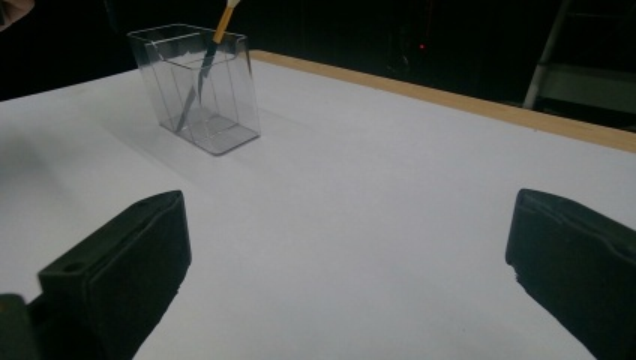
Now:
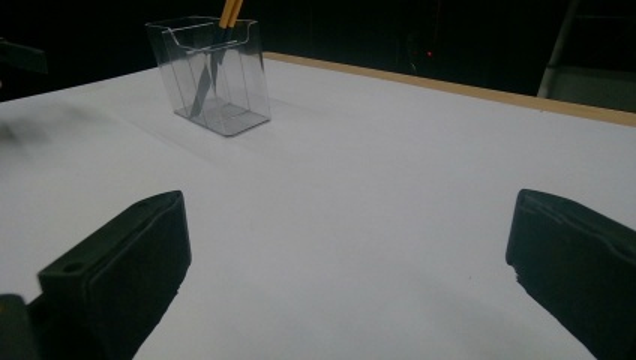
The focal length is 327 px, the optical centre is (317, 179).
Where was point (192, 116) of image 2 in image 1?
[179, 130]
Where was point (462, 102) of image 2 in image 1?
[455, 117]
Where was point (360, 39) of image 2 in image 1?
[353, 32]
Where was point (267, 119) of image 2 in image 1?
[257, 134]
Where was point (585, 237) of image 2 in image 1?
on the gripper
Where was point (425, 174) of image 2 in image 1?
[416, 202]
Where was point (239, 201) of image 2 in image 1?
[226, 232]
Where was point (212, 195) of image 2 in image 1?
[199, 224]
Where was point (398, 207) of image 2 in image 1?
[388, 241]
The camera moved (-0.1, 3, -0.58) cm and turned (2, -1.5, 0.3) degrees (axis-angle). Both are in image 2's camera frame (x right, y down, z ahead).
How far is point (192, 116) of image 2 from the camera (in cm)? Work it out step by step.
Same point in image 1: (179, 130)
Lens distortion: small
Without the rotation = (179, 130) rotated by (-2, 1.5, -0.3) degrees = (189, 143)
Disparity in y = 143 - 116 = 27 px
Pixels from centre = 143 - 179 = -36 px
Depth = (focal length * move down - pixels from centre * move ahead) / disparity = (327 * 3 - (-36) * (-0.58)) / 27 = (981 - 20.88) / 27 = 960.12 / 27 = 35.6 cm
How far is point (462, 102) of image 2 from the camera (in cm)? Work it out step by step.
Same point in image 1: (455, 117)
Lens distortion: small
Without the rotation = (455, 117) rotated by (-2, 1.5, -0.3) degrees = (464, 127)
Disparity in y = 127 - 102 = 25 px
Pixels from centre = 127 - 179 = -52 px
Depth = (focal length * move down - pixels from centre * move ahead) / disparity = (327 * 3 - (-52) * (-0.58)) / 25 = (981 - 30.16) / 25 = 950.84 / 25 = 38.0 cm
